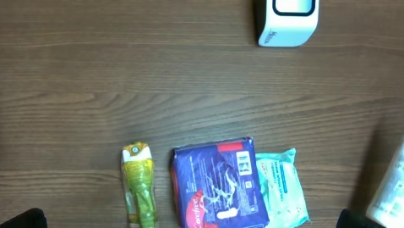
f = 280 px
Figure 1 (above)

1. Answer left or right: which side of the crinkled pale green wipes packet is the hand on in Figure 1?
Left
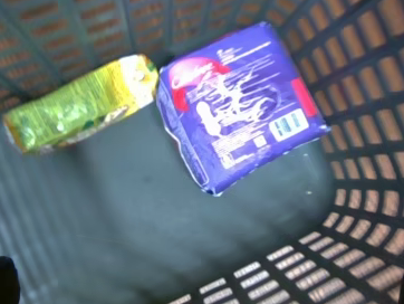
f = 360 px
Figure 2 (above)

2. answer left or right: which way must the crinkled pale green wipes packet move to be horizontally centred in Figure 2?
Right
